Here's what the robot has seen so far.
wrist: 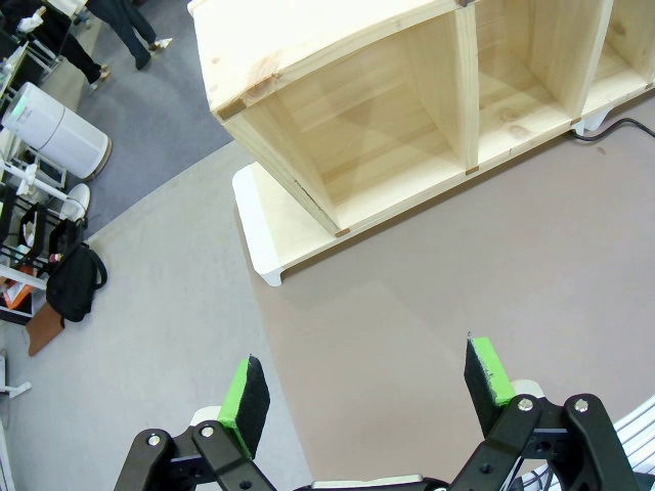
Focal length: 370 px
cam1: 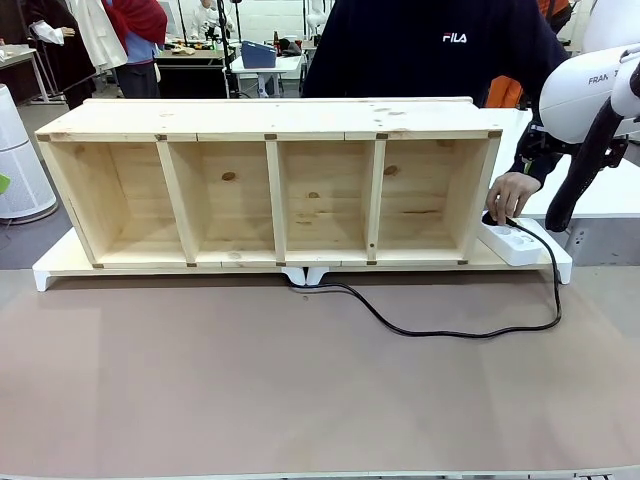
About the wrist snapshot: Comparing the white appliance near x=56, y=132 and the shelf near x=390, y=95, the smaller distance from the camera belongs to the shelf.
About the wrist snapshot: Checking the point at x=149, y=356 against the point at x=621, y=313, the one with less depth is the point at x=621, y=313.
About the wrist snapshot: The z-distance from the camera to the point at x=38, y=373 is 1838 millimetres.
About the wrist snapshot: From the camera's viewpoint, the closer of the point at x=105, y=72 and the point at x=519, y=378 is the point at x=519, y=378.
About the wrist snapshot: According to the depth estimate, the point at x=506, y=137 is 439 millimetres from the camera.
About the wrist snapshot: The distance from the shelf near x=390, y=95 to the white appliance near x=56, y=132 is 2250 millimetres.
